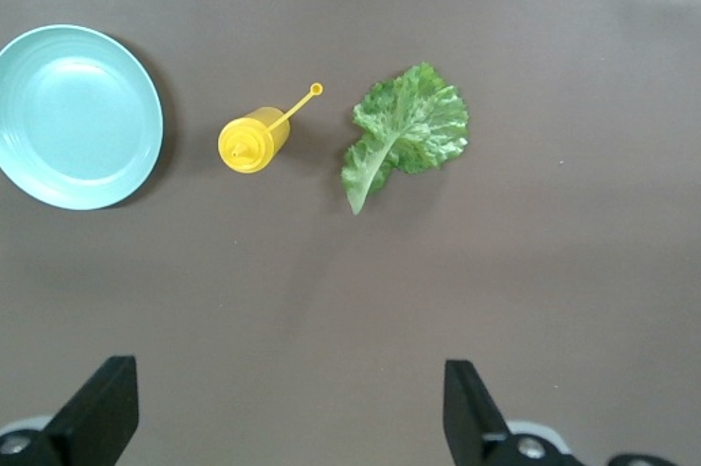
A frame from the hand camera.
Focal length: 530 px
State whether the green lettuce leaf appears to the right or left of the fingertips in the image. Right
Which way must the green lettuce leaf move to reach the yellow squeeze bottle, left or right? Left
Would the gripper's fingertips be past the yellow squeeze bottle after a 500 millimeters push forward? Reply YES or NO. YES
